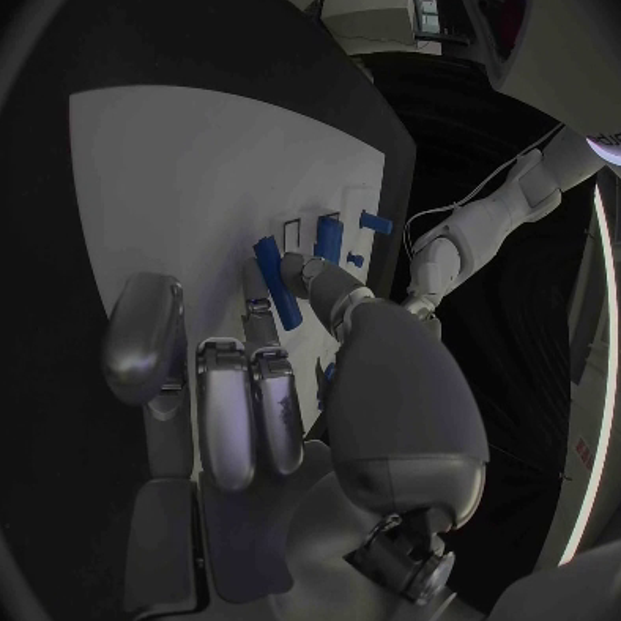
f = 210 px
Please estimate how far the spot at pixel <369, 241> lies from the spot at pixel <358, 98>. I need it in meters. 0.189 m.
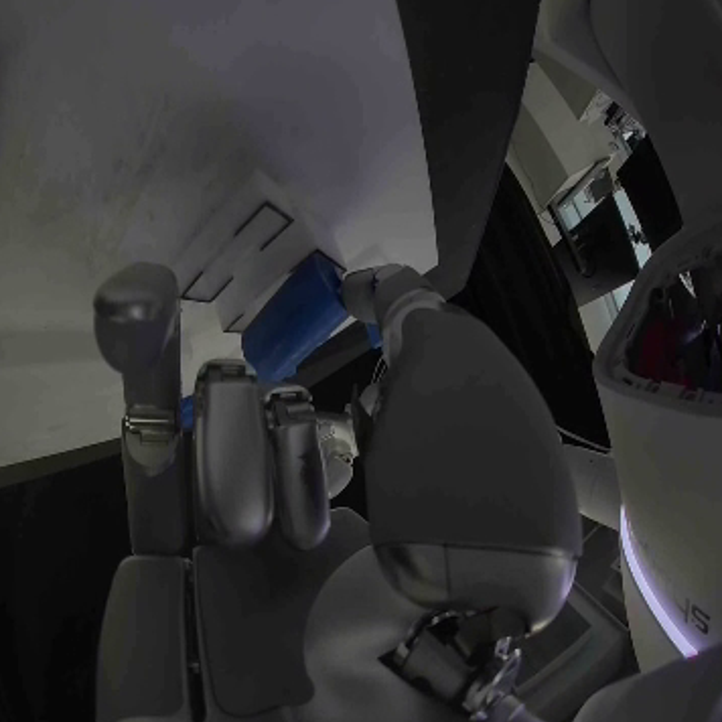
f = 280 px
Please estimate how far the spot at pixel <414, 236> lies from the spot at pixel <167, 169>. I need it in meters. 0.192 m.
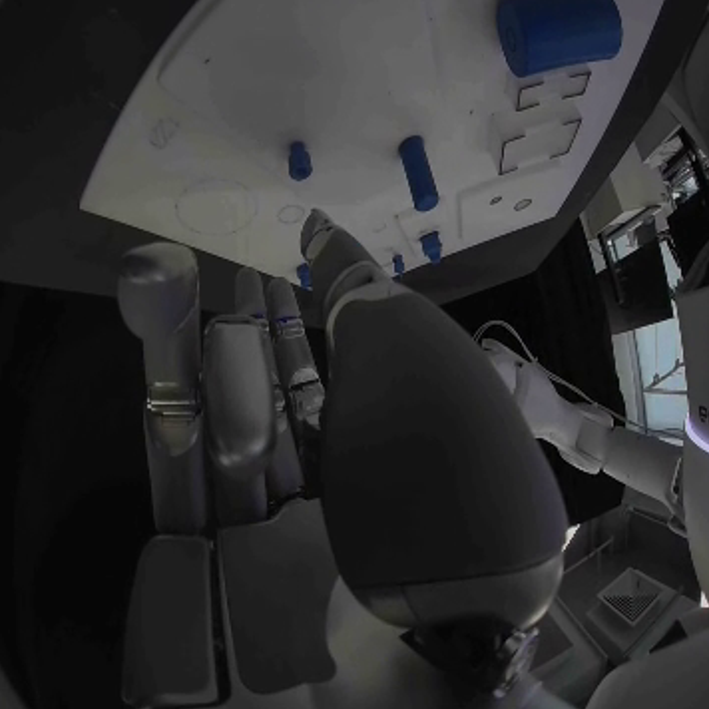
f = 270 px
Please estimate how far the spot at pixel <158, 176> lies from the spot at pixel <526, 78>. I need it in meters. 0.228 m.
